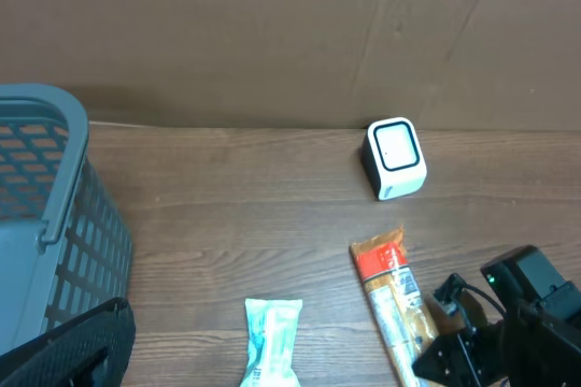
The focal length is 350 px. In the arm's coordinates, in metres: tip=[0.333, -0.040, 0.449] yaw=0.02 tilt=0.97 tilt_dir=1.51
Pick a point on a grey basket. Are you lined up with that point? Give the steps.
Grey basket: at (50, 245)
Going straight down, the gripper lands at: (275, 375)
Gap right in the image ≈ -0.205 m
Gap up in the image ≈ 0.088 m
Image right, in the arm's axes = (cos(yaw), sin(yaw)) = (cos(0.02), sin(0.02)) = (1.000, 0.020)
Image up, in the arm's axes = (-sin(yaw), cos(yaw)) = (-0.020, 1.000)
Move = gap right * image right + gap up * image up = -0.205 * (1.000, 0.020) + 0.088 * (-0.020, 1.000) = (-0.207, 0.084) m
Target = tip + move = (0.333, -0.040) + (-0.207, 0.084) = (0.126, 0.044) m
Distance to move = sqrt((-0.207)^2 + 0.084^2) = 0.223 m
Lined up (within 0.02 m)? 0.223 >= 0.02, so no
